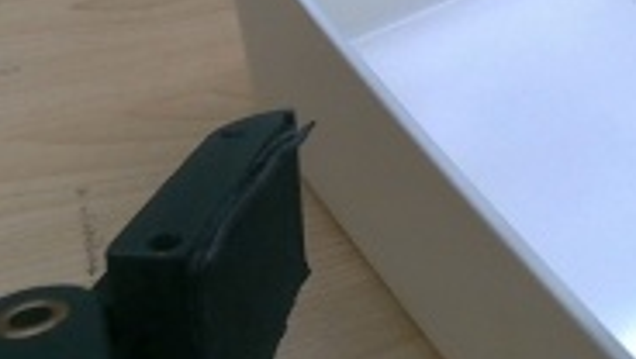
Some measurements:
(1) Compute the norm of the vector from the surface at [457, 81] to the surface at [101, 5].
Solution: About 13.0 centimeters apart.
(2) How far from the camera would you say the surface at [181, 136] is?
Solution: Approximately 24.7 centimeters.
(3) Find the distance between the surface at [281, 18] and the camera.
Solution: About 17.2 centimeters.
